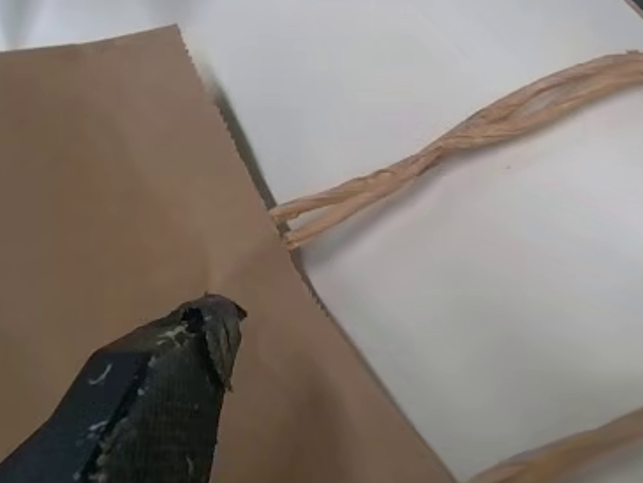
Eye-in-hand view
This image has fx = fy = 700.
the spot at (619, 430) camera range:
10.6 centimetres
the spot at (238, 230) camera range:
14.8 centimetres
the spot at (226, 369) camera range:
9.9 centimetres
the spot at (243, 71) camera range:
18.9 centimetres
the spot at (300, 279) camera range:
14.2 centimetres
